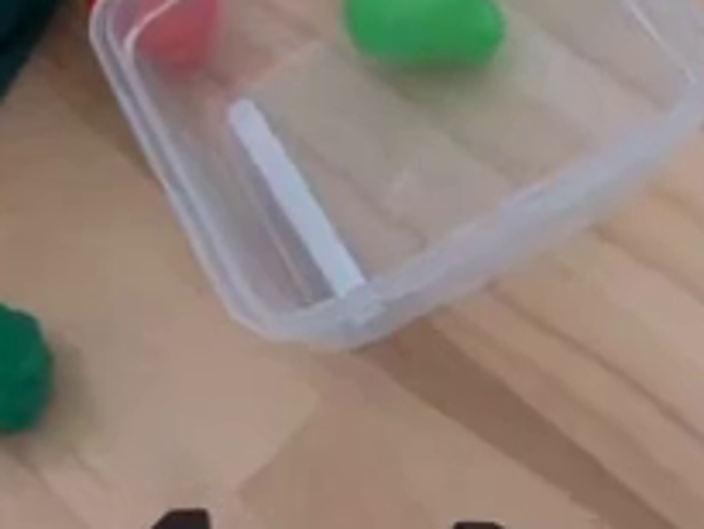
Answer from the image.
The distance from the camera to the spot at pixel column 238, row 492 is 393 mm.
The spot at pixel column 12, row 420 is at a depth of 400 mm.
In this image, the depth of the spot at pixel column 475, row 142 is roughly 440 mm.
